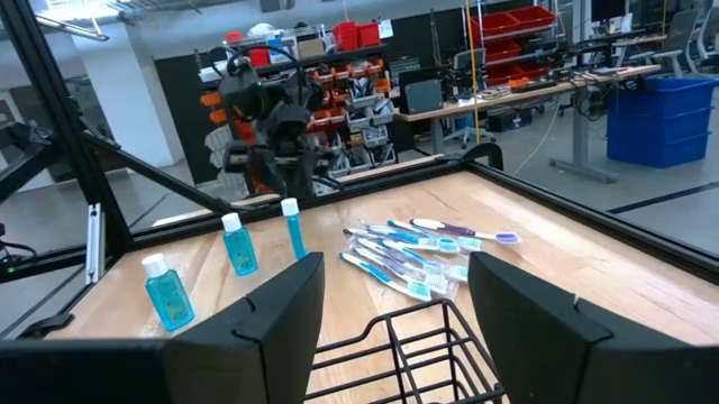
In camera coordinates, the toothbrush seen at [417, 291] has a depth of 39.7 centimetres.
